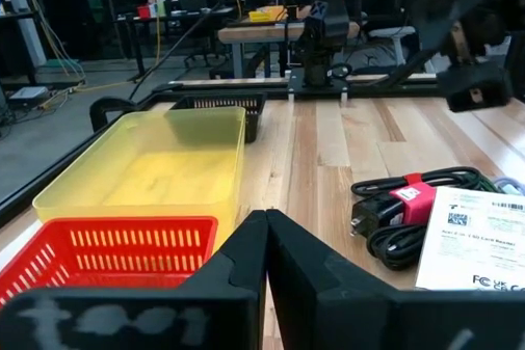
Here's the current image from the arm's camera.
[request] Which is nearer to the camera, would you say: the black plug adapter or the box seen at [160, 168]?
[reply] The black plug adapter
